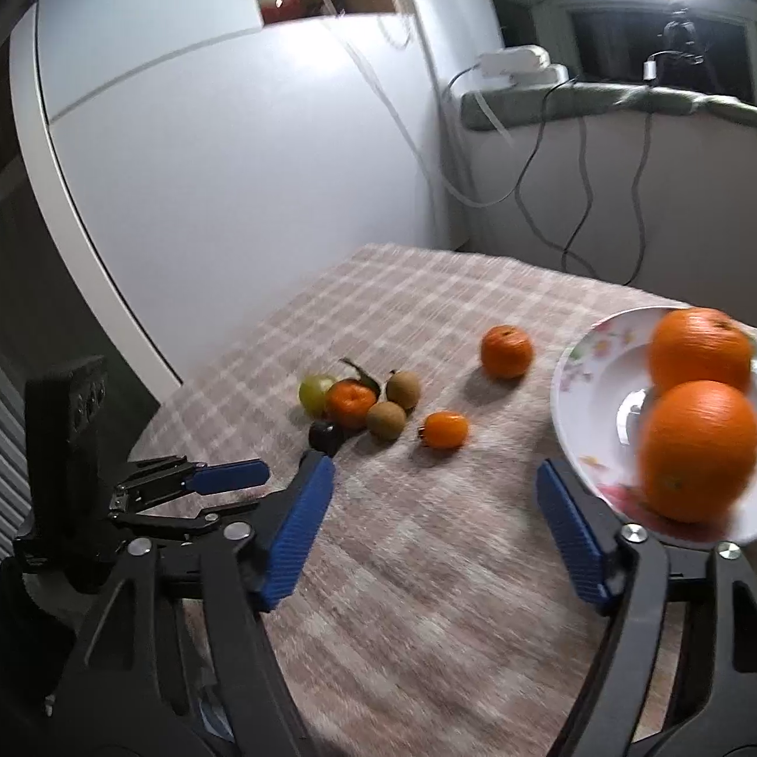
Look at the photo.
With only the camera's flash lighting them and equally reflective surfaces, which should I tell someone will look brighter, the large orange near column 699, row 437 or the small oval orange kumquat-like fruit near column 444, row 430?
the large orange
If one sentence says the white floral plate near column 602, row 382 is not left of centre and another says the white floral plate near column 602, row 382 is not right of centre, which sentence is correct, the first or the second?
the first
False or true: from the camera, it is false that the large orange near column 699, row 437 is left of the small oval orange kumquat-like fruit near column 444, row 430?
true
If a point cloud filter discards everything beyond a cutoff distance, which of the small oval orange kumquat-like fruit near column 444, row 430 or the large orange near column 699, row 437 could survive while the other is cut?
the large orange
Which side of the small oval orange kumquat-like fruit near column 444, row 430 would I tap, left or right as seen in the image, to move it farther from the large orange near column 699, row 437?
right
